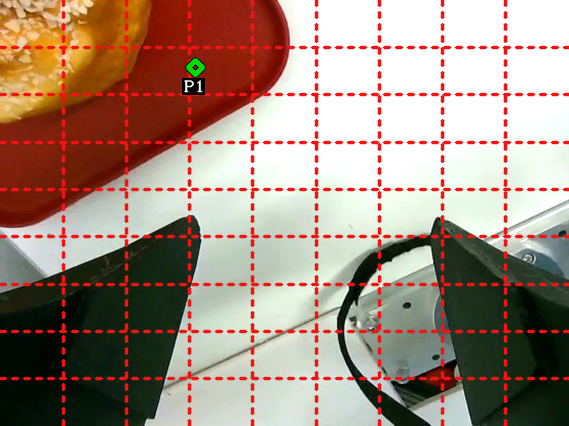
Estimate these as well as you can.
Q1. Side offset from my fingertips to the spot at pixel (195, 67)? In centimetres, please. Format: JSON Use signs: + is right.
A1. {"right_cm": -7}

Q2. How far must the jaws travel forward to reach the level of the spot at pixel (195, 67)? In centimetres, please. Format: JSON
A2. {"result_cm": 11}

